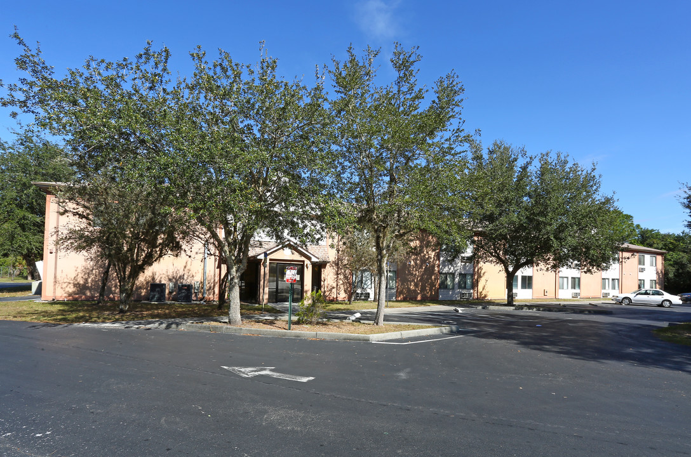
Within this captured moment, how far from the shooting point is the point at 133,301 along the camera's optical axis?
25234 mm

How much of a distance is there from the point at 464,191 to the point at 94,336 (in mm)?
12828

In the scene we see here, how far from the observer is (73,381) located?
711 centimetres

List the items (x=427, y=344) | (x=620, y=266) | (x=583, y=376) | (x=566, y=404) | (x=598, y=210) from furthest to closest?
(x=620, y=266)
(x=598, y=210)
(x=427, y=344)
(x=583, y=376)
(x=566, y=404)

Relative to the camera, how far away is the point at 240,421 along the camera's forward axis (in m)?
5.28

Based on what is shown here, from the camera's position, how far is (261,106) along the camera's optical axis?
14.1m

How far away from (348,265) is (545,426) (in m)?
23.1

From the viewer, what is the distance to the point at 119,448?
438 cm

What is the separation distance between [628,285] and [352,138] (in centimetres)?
5029

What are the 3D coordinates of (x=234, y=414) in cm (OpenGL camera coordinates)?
(-141, -236, -555)

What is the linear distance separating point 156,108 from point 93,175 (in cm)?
520

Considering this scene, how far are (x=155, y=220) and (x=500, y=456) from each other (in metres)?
16.2

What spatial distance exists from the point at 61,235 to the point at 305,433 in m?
22.6

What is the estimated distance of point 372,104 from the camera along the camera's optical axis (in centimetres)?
1519

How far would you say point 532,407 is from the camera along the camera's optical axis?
6.25 metres

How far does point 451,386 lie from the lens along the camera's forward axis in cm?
738

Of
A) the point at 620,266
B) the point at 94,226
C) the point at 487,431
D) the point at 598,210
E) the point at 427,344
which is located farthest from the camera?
the point at 620,266

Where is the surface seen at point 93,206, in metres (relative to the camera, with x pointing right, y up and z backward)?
(-10.30, 0.89, -17.89)

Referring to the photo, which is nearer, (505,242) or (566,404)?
(566,404)

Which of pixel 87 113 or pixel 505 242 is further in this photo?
pixel 505 242

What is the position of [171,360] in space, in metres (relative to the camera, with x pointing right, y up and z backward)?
(-3.63, -2.76, -9.12)

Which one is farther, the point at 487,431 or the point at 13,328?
the point at 13,328

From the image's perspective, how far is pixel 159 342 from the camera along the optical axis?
11.8m
